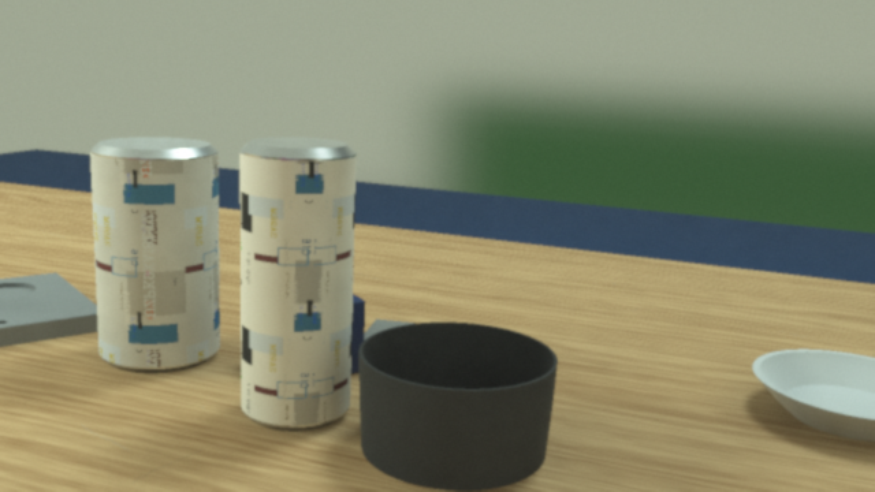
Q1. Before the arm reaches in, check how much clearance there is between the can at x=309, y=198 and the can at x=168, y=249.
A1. 0.054m

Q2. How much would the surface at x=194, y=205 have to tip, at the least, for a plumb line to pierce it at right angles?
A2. 90 deg

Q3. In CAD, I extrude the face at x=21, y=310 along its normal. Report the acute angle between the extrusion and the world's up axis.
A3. 0 deg

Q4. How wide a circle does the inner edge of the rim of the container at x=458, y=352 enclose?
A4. 0.087m

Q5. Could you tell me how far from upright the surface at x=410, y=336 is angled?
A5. 1 deg

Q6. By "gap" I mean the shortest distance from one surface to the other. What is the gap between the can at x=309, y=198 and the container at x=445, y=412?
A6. 0.012m

